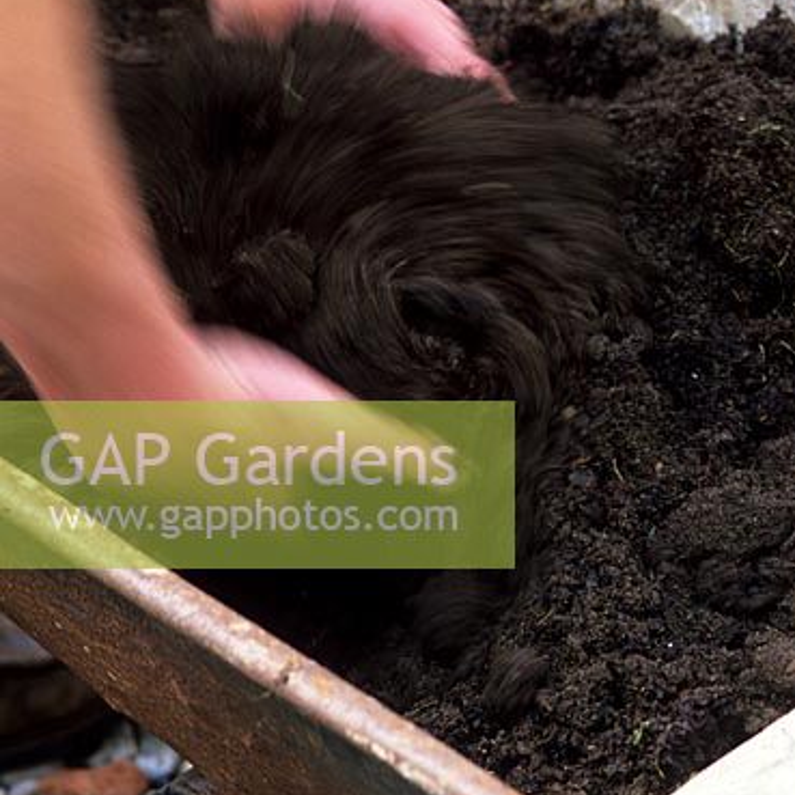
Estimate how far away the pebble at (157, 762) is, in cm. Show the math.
Endpoints: (142, 735), (172, 775)
Physical span: about 5.0 cm
Apparent span = sqrt((172 - 142)^2 + (775 - 735)^2) = 50 px
Focal length: about 2260 px
Distance from the camera = focal length * physical span / apparent span = 2260 * 5.0 / 50 = 226.0 cm
